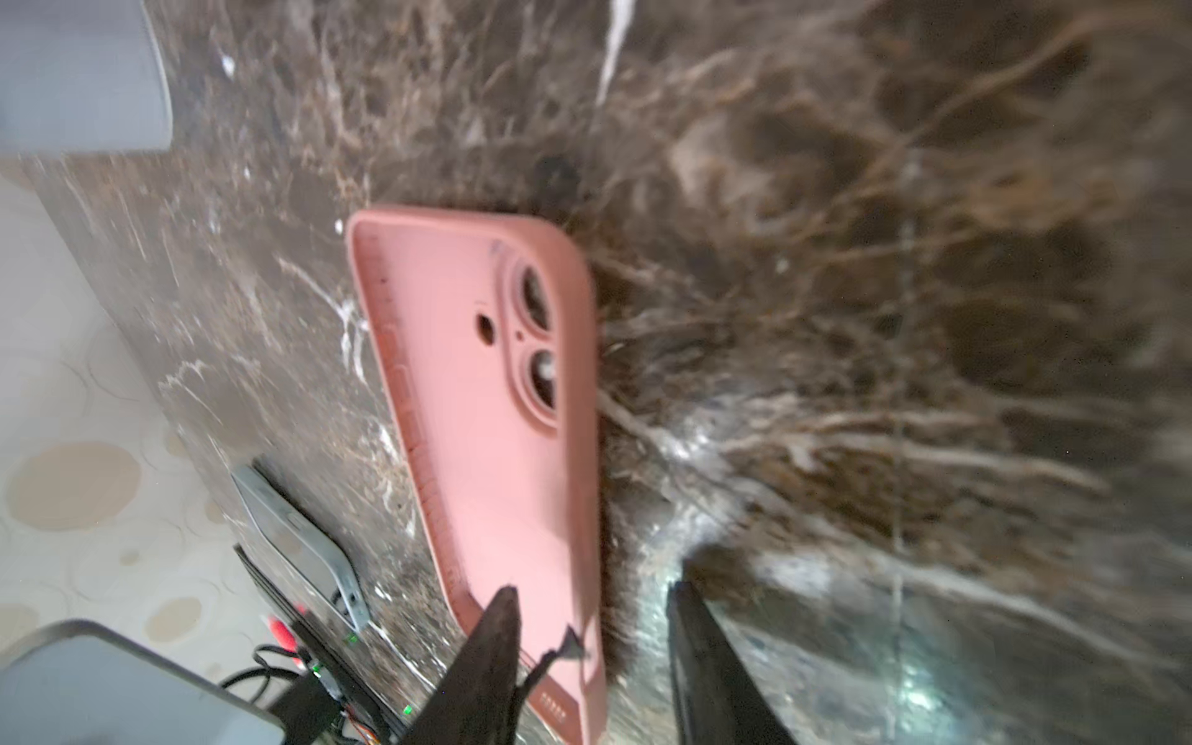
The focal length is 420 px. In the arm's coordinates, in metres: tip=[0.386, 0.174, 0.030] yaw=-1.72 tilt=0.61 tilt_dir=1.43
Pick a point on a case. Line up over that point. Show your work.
Case: at (491, 419)
Spot straight below the gripper: (611, 578)
Error right in the image ≈ -0.040 m
Error up in the image ≈ 0.027 m
Image right, in the arm's axes = (cos(yaw), sin(yaw)) = (cos(-1.72), sin(-1.72)) = (-0.149, -0.989)
Image up, in the arm's axes = (-sin(yaw), cos(yaw)) = (0.989, -0.149)
Move = error right · image right + error up · image up = -0.040 · (-0.149, -0.989) + 0.027 · (0.989, -0.149) = (0.033, 0.036) m
Goal = tip + move = (0.386, 0.174) + (0.033, 0.036) = (0.419, 0.210) m
Distance to move = √(0.033² + 0.036²) = 0.049 m
Lined up before the move (within 0.02 m)? 0.049 ≥ 0.02, so no
